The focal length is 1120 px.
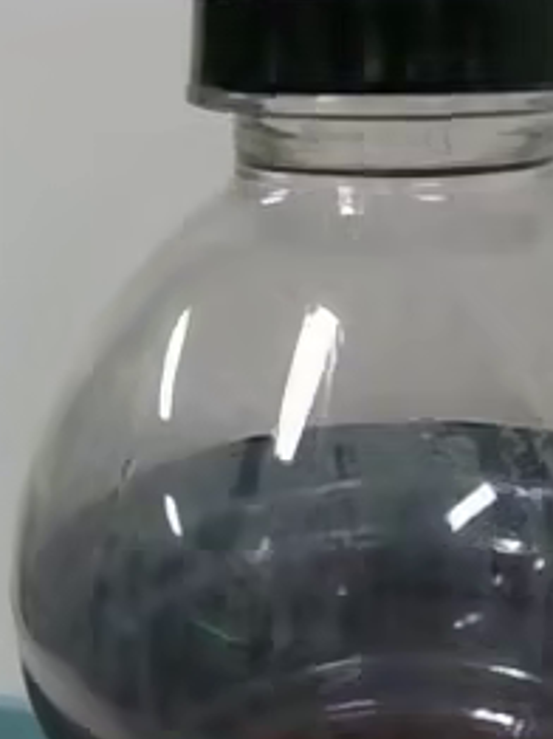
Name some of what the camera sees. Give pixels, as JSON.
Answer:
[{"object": "bottle", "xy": [404, 686]}]

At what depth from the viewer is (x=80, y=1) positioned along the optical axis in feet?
0.93

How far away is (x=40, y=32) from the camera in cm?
29.2

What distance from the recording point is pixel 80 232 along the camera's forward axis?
0.31 metres

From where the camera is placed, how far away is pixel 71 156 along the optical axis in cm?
30.3

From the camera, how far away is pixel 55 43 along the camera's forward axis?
292 millimetres
